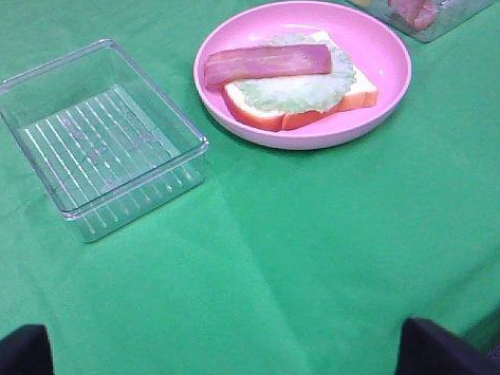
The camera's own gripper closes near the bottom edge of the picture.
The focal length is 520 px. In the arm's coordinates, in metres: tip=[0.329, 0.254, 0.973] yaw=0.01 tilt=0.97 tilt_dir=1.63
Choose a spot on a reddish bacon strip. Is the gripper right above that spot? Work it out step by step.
Reddish bacon strip: pixel (263, 61)
Where the gripper would land: below the picture
Offset right in the picture ≈ 0.029 m
Offset up in the picture ≈ 0.383 m
Picture right, in the arm's axes = (cos(yaw), sin(yaw)) = (cos(0.01), sin(0.01)) = (1.000, 0.010)
Picture up, in the arm's axes = (-sin(yaw), cos(yaw)) = (-0.010, 1.000)
Move = offset right * picture right + offset up * picture up = 0.029 * (1.000, 0.010) + 0.383 * (-0.010, 1.000) = (0.025, 0.383) m
Target = tip + move = (0.329, 0.254) + (0.025, 0.383) = (0.354, 0.637) m
Distance to move = sqrt(0.025^2 + 0.383^2) = 0.384 m
Lined up (within 0.02 m)? 0.384 >= 0.02, so no
